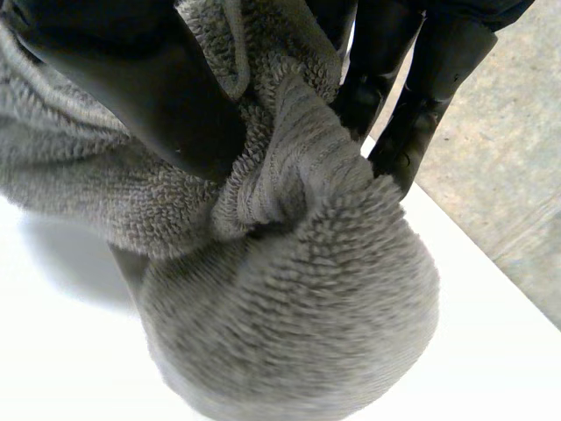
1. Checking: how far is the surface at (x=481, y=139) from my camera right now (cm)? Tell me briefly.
It's about 58.7 cm away.
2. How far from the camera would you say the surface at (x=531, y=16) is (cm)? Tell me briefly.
53.1 cm, roughly.
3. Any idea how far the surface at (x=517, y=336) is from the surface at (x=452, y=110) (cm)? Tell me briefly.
39.3 cm or so.
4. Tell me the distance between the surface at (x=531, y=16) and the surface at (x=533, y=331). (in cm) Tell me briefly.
roughly 47.2 cm
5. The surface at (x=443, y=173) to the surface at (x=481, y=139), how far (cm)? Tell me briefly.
Roughly 8.6 cm in a straight line.
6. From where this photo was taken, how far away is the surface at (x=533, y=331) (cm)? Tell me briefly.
Maybe 45.4 cm.
